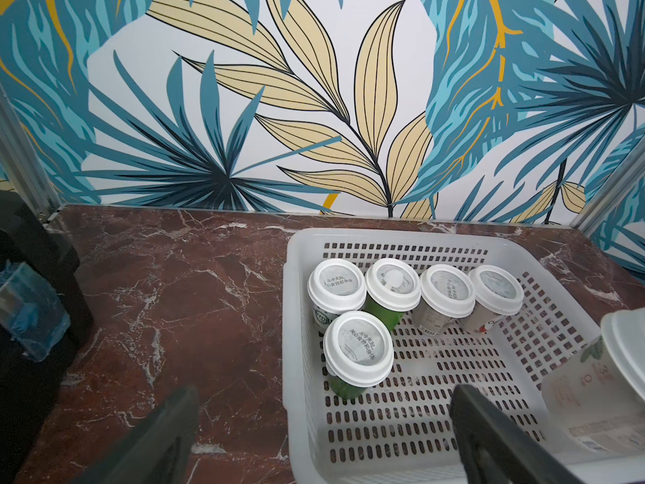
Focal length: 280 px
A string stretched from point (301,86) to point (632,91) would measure 65.1 cm.
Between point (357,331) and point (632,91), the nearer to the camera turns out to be point (357,331).
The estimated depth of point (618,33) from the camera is 47.3 cm.
